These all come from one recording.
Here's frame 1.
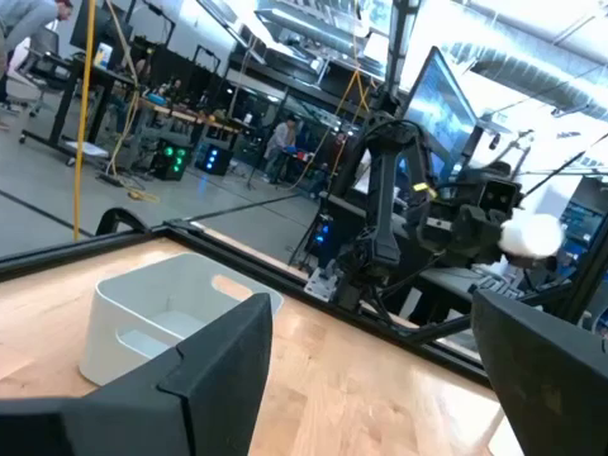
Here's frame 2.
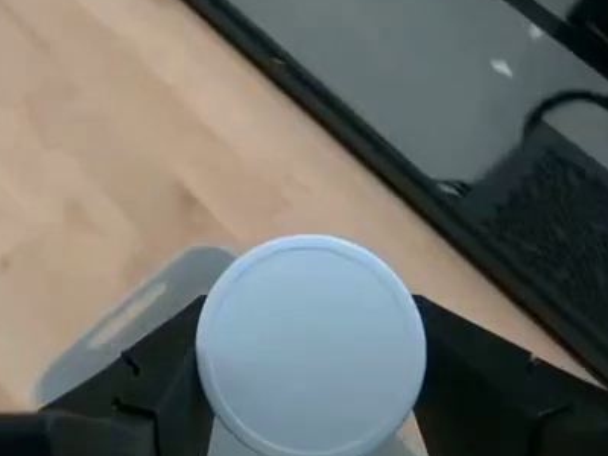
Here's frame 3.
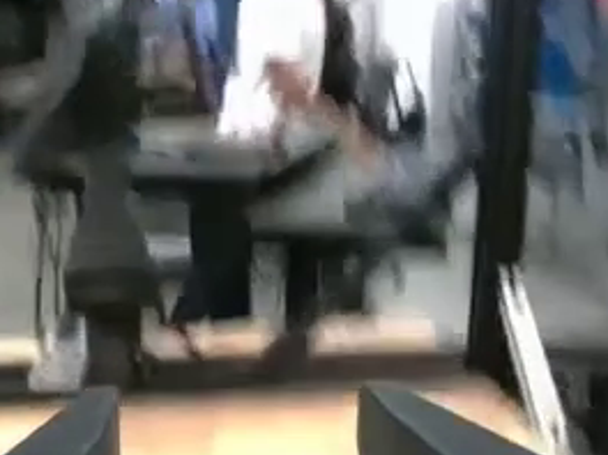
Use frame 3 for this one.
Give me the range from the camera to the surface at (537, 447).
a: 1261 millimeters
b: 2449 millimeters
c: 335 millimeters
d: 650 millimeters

d

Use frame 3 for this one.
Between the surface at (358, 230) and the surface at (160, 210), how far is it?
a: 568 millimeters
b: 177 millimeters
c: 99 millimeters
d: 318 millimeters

d

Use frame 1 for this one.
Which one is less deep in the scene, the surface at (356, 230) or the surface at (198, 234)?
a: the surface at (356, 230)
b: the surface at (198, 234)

b

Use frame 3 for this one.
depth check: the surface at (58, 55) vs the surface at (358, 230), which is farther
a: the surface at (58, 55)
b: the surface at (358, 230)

b

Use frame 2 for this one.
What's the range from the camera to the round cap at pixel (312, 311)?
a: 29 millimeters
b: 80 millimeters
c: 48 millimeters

b

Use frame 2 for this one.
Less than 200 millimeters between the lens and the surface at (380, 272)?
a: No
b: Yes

b

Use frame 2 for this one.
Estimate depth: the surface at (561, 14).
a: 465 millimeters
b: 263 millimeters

a

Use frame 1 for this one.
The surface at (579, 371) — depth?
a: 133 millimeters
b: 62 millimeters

b

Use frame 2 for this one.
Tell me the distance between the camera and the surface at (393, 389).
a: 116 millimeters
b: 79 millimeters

b

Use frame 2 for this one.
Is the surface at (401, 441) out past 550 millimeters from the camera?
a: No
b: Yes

a

